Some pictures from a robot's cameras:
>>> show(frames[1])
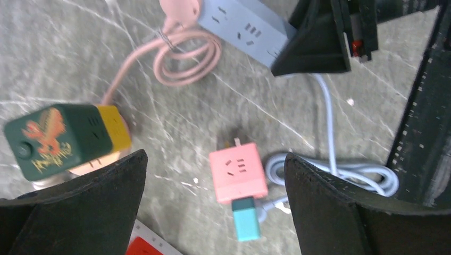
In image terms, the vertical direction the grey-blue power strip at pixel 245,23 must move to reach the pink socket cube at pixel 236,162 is down.
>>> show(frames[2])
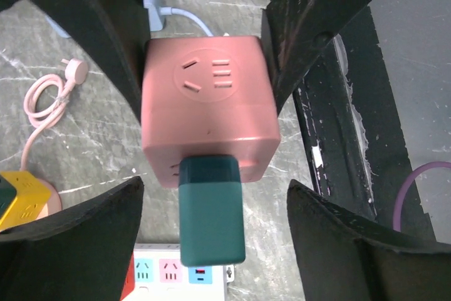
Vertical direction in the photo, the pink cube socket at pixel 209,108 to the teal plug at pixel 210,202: down.
